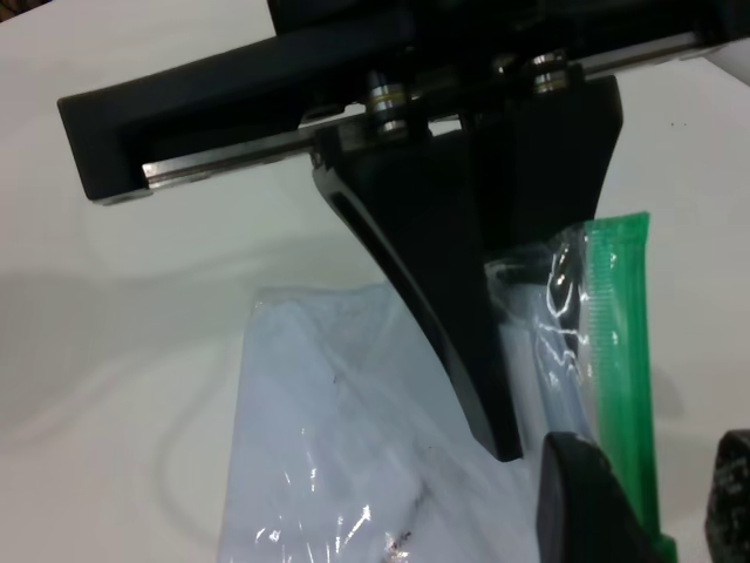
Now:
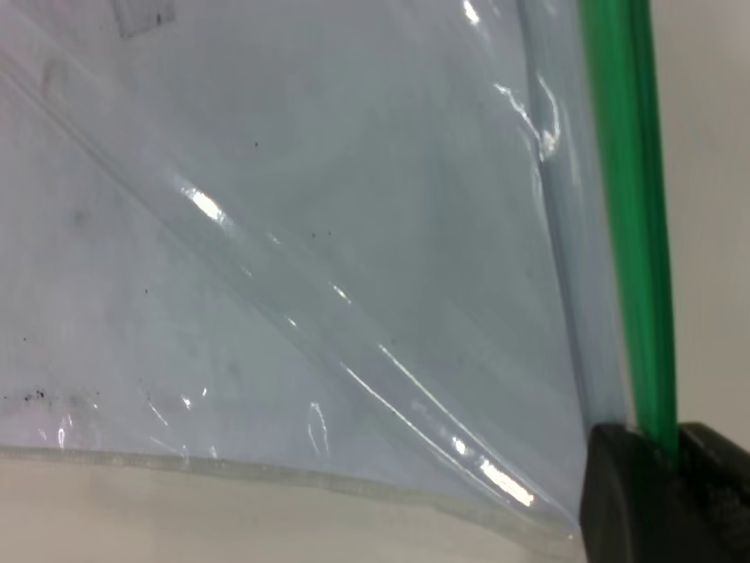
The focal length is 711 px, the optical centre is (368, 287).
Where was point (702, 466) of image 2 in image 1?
on the gripper
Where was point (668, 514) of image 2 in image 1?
on the gripper
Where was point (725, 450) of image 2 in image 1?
on the gripper
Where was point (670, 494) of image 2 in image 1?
on the gripper
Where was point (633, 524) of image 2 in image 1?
on the gripper
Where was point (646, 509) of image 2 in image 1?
on the gripper
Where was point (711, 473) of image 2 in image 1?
on the gripper
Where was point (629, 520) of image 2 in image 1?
on the gripper
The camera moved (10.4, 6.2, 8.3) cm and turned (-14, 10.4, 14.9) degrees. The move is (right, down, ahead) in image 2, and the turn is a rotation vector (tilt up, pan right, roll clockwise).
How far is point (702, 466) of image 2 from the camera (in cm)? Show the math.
Same point in image 1: it moves with the camera, so can't triangulate
Depth ≈ 11.7 cm
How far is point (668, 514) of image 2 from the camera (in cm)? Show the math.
Same point in image 1: it moves with the camera, so can't triangulate
Depth ≈ 9.6 cm
